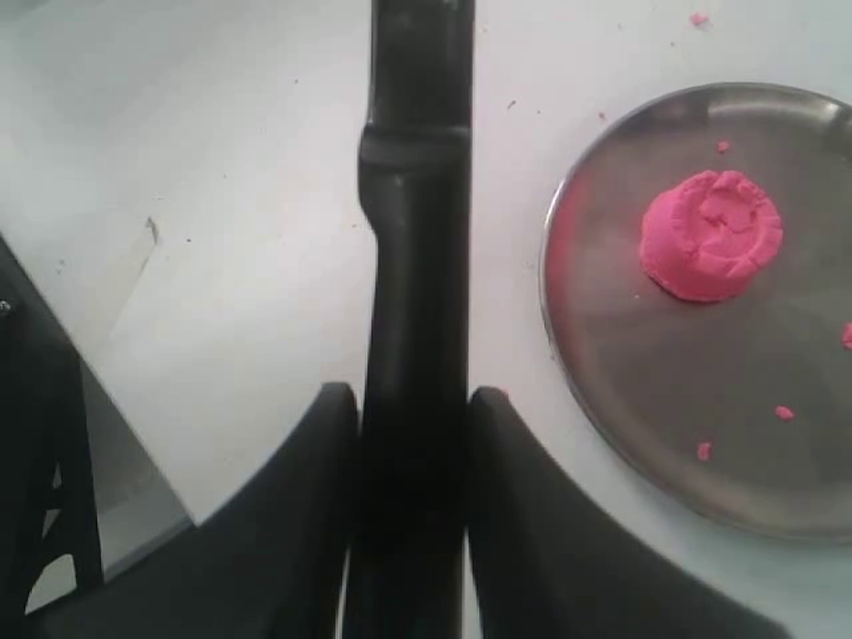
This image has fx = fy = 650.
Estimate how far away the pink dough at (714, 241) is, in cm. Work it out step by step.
Actual size ≈ 7.1 cm
Endpoints: (662, 193), (752, 276)
Size in pixels = √((752 - 662)² + (276 - 193)²) = 122 px
Distance = focal length × actual size / size in pixels = 650 × 7.1 / 122 = 37.8 cm
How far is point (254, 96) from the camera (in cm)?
46.1
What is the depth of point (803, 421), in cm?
35.1
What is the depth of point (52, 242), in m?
0.421
